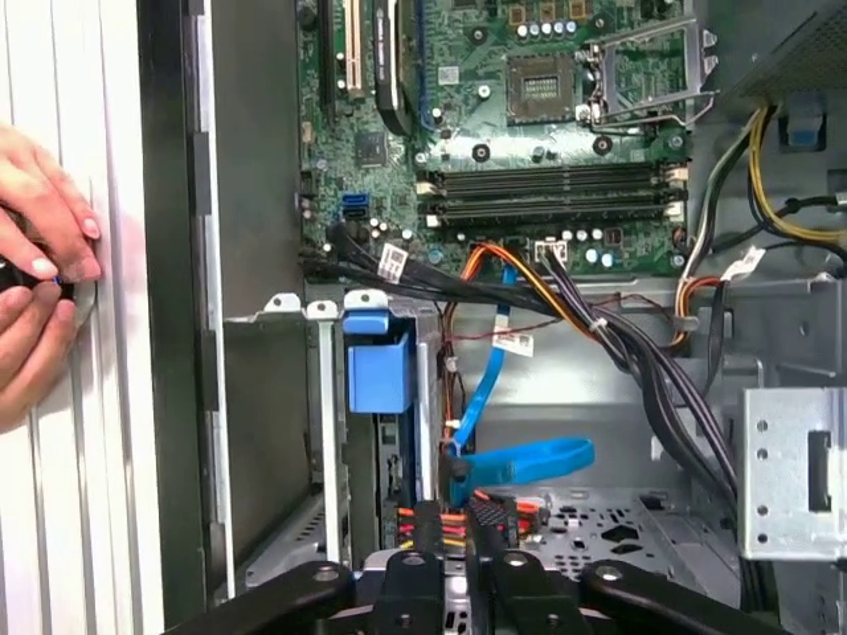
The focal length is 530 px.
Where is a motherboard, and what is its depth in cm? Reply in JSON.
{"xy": [454, 135], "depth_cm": 33.7}
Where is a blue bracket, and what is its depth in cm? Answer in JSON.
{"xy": [527, 463], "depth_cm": 17.7}
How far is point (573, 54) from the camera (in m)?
0.32
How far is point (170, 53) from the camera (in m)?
0.20
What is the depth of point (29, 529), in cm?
41.2
